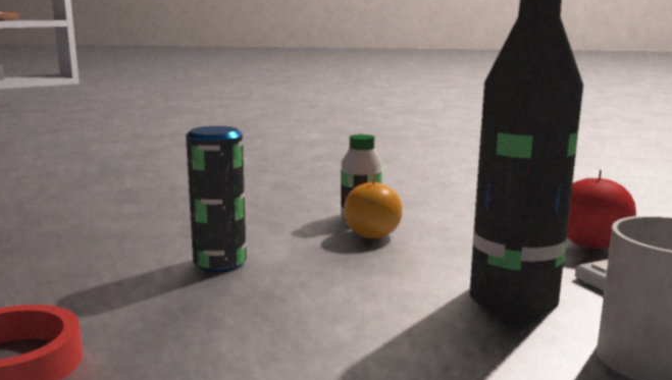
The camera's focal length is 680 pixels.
<question>Can you tell how far the can located at <216, 197> is from the camera?</question>
<answer>The depth is 628 mm.</answer>
<question>How far back from the lens is pixel <498, 139>?</question>
<answer>That's 544 mm.</answer>
<question>In the actual world, pixel <584, 156> is how far from pixel <632, 292>?</question>
<answer>Around 735 mm, point to point.</answer>
<question>Is it the case that pixel <591, 186> is closer to the camera than pixel <481, 213>? (yes/no)</question>
<answer>No.</answer>
